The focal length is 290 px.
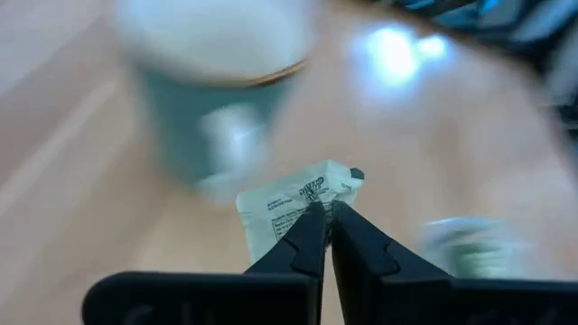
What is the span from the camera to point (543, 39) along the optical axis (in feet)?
1.726

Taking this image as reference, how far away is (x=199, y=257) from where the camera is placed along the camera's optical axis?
7.38 inches

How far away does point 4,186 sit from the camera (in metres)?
0.177

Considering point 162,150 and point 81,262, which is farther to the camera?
point 162,150

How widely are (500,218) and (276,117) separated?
0.244 metres

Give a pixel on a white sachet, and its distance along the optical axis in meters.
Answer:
(298, 203), 0.107 meters

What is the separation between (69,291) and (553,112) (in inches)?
24.76

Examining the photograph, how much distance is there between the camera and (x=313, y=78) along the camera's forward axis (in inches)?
12.69

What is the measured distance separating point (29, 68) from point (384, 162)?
12.17 inches

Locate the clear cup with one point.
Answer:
[470, 246]

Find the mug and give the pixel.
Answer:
(217, 99)

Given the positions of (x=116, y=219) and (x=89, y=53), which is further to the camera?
(x=89, y=53)

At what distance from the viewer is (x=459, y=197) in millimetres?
288

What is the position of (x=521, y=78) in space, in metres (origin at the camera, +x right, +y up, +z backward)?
(0.388, 0.148, -0.489)

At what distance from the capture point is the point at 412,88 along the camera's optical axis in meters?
0.371

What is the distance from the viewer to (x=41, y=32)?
0.248 meters

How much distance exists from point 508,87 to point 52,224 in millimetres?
581

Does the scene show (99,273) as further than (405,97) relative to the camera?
No

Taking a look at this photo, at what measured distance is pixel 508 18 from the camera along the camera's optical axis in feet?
1.730

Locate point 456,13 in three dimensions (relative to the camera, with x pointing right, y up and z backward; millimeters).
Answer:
(290, 267, -510)
